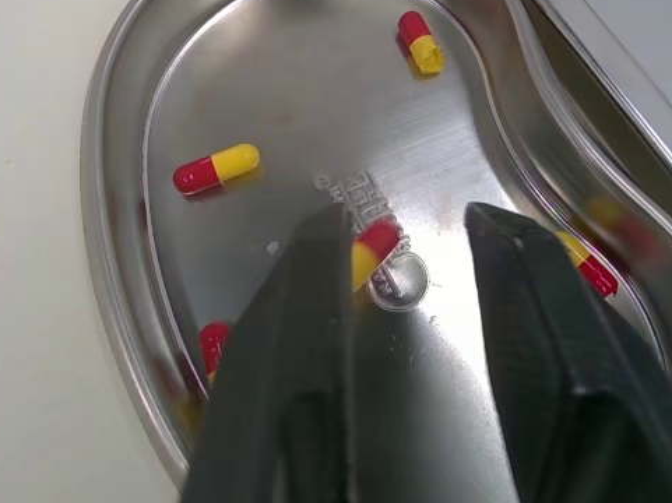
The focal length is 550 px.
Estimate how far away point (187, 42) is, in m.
0.15
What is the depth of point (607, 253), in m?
0.13
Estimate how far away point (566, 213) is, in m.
0.14
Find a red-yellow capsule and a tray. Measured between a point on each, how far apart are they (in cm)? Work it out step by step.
Red-yellow capsule: pixel (201, 175), depth ≈ 13.7 cm
Tray: pixel (257, 39), depth ≈ 15.9 cm
Difference across the image ≈ 4.0 cm
Depth difference = 15.9 - 13.7 = 2.2 cm
Distance = √(difference across the image² + depth difference²) = √(4.0² + 2.2²) = 4.6 cm
